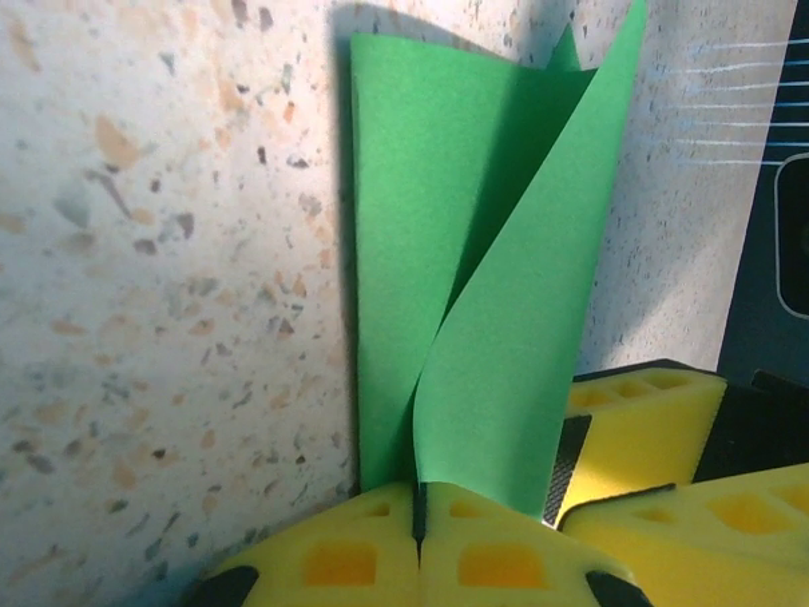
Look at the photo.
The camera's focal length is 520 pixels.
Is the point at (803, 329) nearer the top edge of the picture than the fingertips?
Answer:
Yes.
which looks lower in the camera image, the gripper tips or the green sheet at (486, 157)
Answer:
The gripper tips.
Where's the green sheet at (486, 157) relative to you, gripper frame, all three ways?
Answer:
Right: 1.1 cm, up: 5.7 cm and forward: 2.4 cm.
